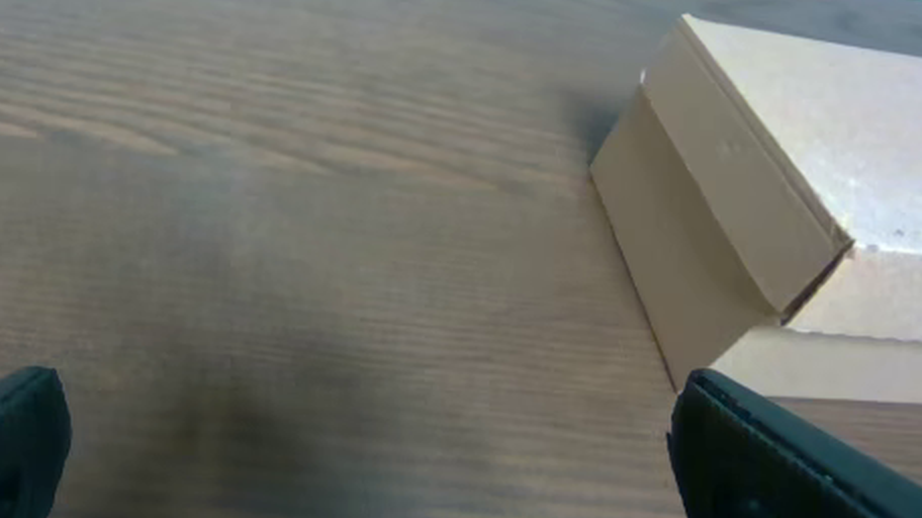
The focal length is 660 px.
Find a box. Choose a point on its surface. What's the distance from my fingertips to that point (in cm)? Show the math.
Where the fingertips would meet: pixel (358, 406), depth ≈ 9.5 cm
Box: pixel (801, 158), depth ≈ 22.5 cm
Ahead = object depth − fingertip depth = 22.5 − 9.5 = 13.0 cm
Right of the fingertips ≈ 15.2 cm
Down from the fingertips ≈ -3.9 cm
Total distance = √(ahead² + right² + down²) = √(13.0² + 15.2² + (-3.9)²) = 20.4 cm
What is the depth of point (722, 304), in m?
0.251
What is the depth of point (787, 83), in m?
0.263
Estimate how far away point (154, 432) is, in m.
0.220
